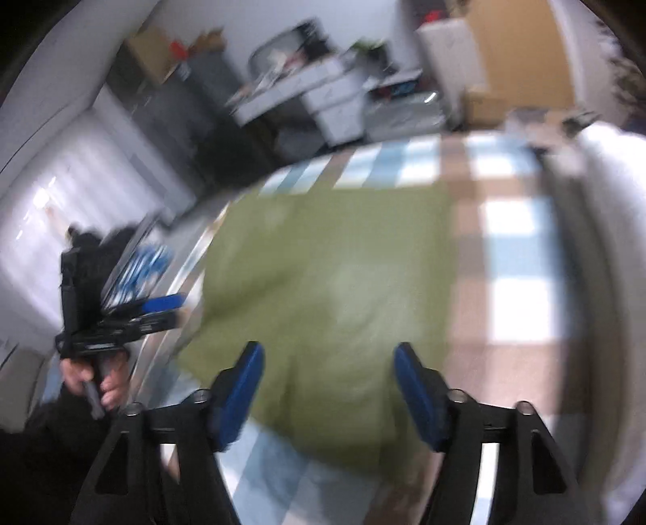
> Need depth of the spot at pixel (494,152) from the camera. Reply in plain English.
Its depth is about 32.5 centimeters.
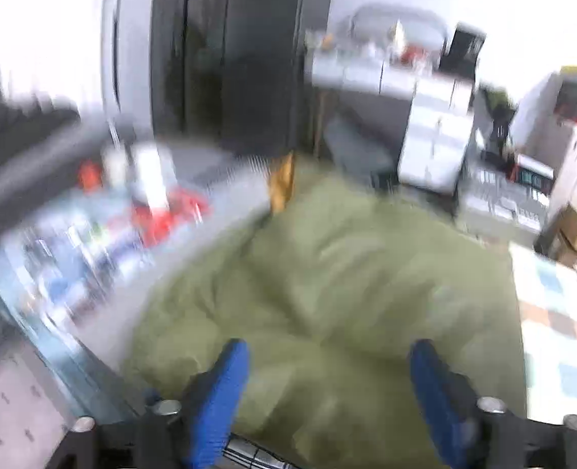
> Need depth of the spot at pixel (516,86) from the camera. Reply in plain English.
Its depth is about 133.8 centimeters.
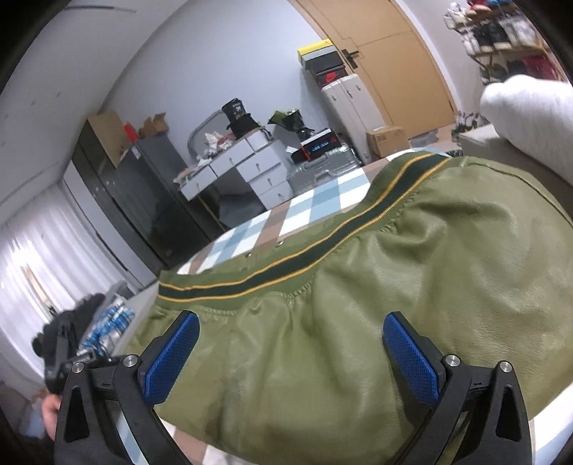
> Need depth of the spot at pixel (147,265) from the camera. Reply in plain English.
Its depth is about 260.3 centimeters.
